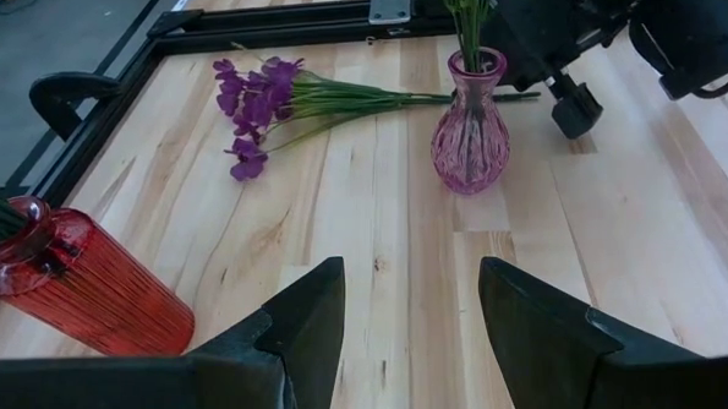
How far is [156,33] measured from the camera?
532 mm

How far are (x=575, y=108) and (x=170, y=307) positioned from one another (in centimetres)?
33.3

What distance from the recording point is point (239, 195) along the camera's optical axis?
35.7cm

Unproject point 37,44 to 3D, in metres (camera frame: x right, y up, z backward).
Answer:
(-2.034, 0.994, -2.519)

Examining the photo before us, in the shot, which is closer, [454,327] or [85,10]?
[454,327]

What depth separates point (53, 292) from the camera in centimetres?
19.1

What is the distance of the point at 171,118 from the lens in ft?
1.450

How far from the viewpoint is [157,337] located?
9.82 inches

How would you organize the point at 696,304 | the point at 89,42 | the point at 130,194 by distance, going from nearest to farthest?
the point at 696,304 < the point at 130,194 < the point at 89,42

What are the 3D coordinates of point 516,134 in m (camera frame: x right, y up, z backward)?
(0.142, 0.065, -0.363)

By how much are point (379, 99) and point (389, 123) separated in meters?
0.030

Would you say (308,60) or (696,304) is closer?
(696,304)

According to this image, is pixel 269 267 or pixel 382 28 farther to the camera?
pixel 382 28

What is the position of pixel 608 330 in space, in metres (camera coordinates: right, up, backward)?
(0.041, -0.021, -0.064)

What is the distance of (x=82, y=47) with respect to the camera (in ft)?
7.968

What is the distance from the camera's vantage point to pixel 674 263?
265mm

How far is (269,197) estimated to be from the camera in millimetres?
351

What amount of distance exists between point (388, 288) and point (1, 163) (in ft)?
7.371

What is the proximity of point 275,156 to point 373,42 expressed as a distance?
214 mm

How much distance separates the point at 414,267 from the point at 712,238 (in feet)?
0.705

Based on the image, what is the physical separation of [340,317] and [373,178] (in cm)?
25.7

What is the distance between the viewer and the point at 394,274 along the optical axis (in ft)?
0.944

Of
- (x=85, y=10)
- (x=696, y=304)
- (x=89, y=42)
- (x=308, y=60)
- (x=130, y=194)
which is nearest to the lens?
(x=696, y=304)
